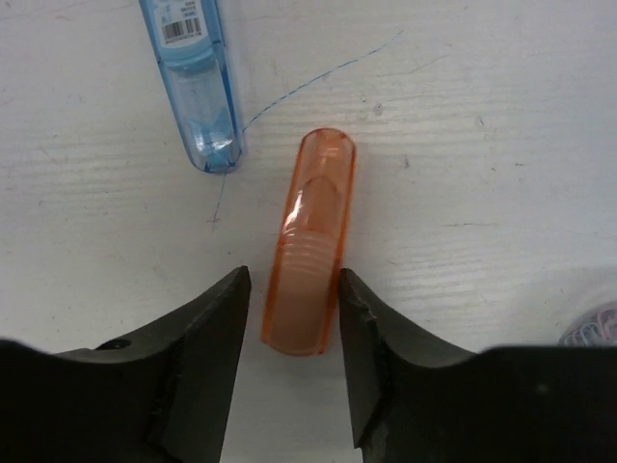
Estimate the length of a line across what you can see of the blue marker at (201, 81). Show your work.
Physical span ≈ 2.4 cm
Edges: (166, 89), (229, 76)
Apparent span = √((229 − 166)² + (89 − 76)²) = 64 px
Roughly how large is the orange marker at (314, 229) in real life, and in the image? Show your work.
Physical span ≈ 8.7 cm
Edges: (291, 354), (333, 130)
Apparent span = √((333 − 291)² + (354 − 130)²) = 228 px
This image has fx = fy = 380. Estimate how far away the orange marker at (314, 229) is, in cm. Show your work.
Depth = focal length × physical span ÷ apparent span = 380 × 8.7 ÷ 228 = 14.5 cm
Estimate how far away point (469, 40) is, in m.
0.133
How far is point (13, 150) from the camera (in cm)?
15.3
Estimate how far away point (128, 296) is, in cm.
15.9
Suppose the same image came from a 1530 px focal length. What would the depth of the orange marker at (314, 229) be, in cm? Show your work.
Depth = focal length × physical span ÷ apparent span = 1530 × 8.7 ÷ 228 = 58.4 cm
